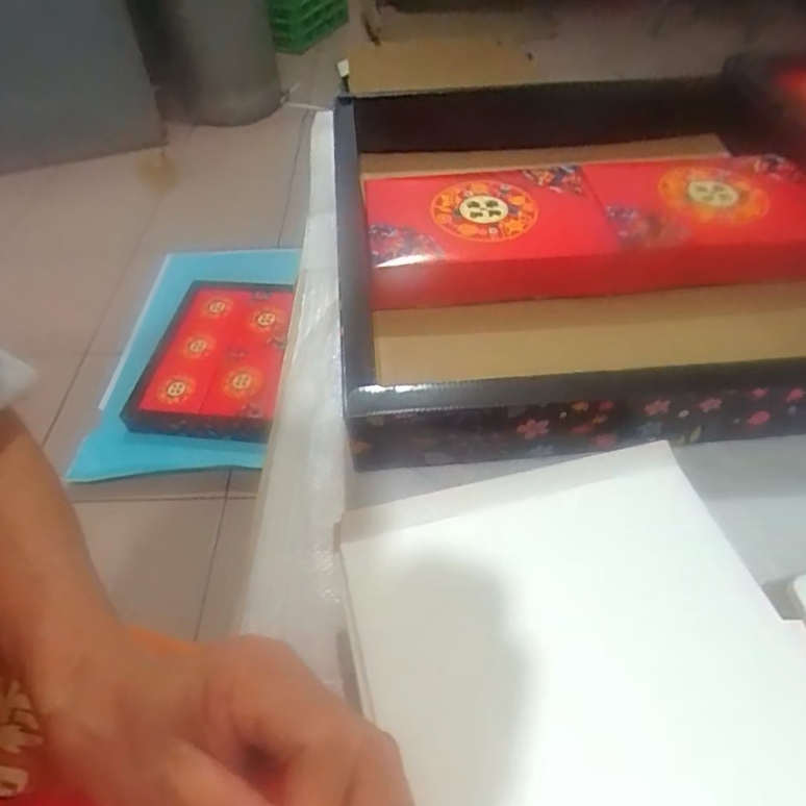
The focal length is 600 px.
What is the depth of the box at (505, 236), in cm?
50.7
